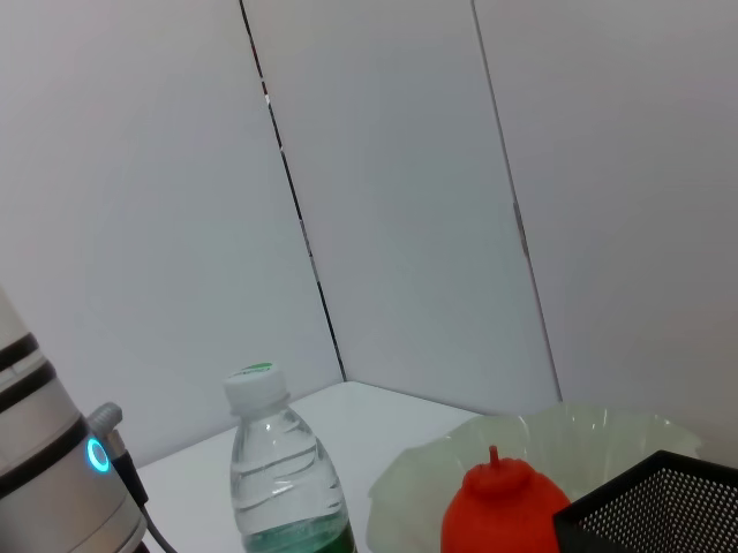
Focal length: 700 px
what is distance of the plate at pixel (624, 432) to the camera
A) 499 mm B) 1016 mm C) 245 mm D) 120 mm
A
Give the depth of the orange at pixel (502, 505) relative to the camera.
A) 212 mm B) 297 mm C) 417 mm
C
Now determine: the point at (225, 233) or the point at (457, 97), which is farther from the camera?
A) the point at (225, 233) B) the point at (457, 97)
A
